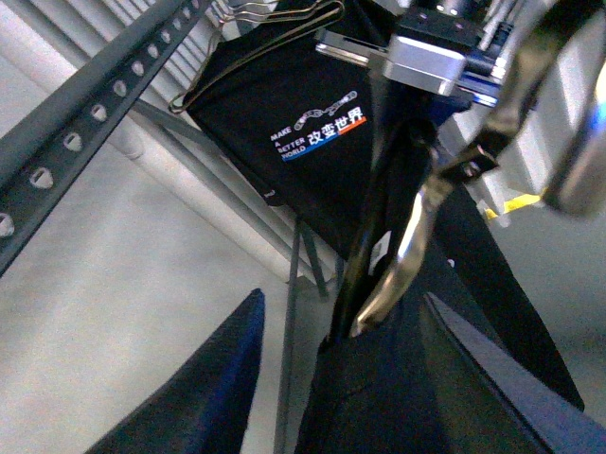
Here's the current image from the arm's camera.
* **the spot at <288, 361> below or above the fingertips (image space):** below
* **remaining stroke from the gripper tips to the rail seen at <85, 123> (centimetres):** 30
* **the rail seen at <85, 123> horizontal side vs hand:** left
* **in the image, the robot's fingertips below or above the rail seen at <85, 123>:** below
